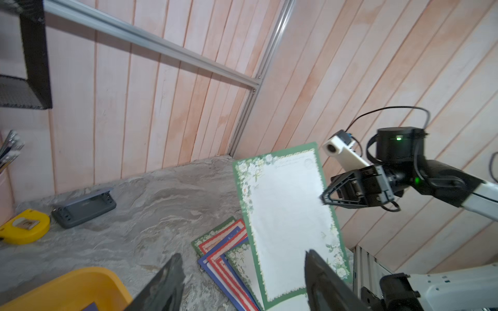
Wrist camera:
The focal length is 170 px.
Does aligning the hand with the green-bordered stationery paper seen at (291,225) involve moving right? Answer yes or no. Yes
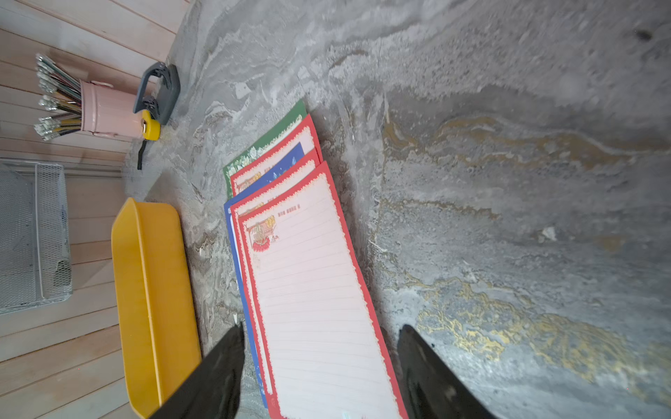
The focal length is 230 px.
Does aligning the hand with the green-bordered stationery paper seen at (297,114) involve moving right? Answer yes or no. No
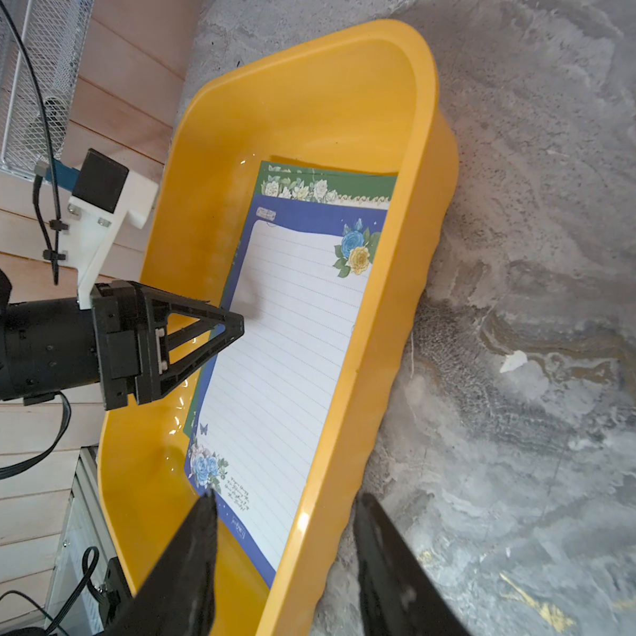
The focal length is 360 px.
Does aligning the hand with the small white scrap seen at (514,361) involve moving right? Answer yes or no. Yes
